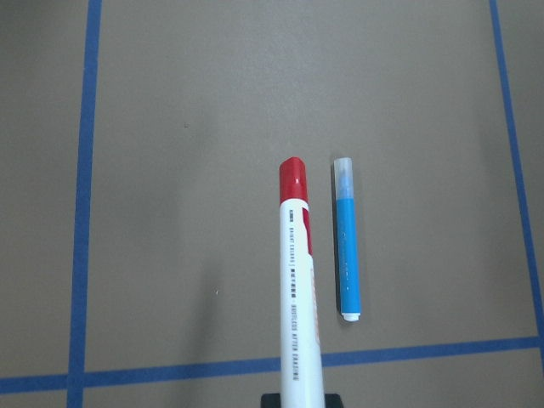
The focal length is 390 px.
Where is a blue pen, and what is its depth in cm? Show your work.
Location: (346, 231)
Opposite edges: (342, 158), (351, 320)
Span in pixels = sqrt((351 - 342)^2 + (320 - 158)^2) = 162 px
True span: about 13.3 cm
Distance = focal length * true span / span in pixels = 390 * 13.3 / 162 = 32.0 cm
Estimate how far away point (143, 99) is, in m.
0.317
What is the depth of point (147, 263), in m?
0.293
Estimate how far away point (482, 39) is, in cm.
41.7
